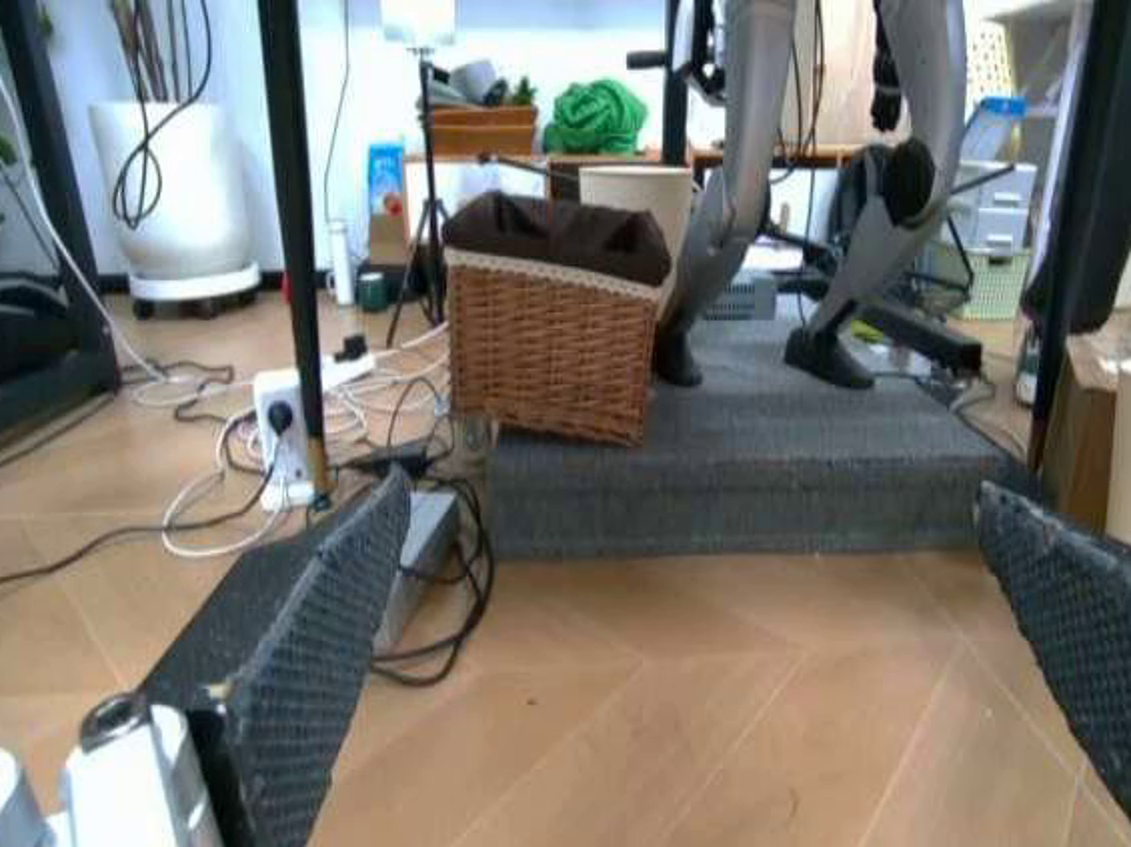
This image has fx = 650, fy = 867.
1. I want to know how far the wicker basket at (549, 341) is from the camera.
36.0 inches.
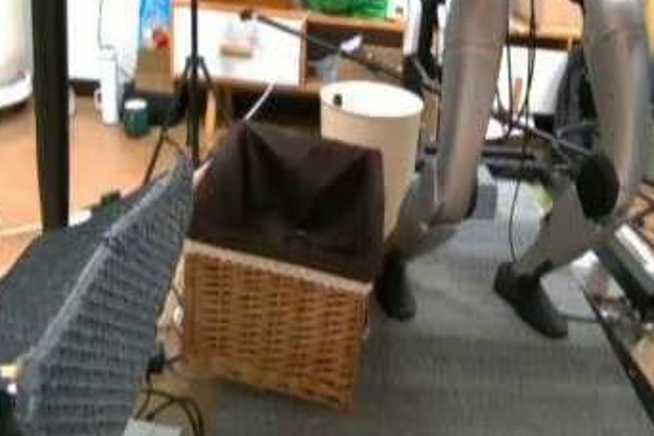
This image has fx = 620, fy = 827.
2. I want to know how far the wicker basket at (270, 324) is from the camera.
39.1 inches.
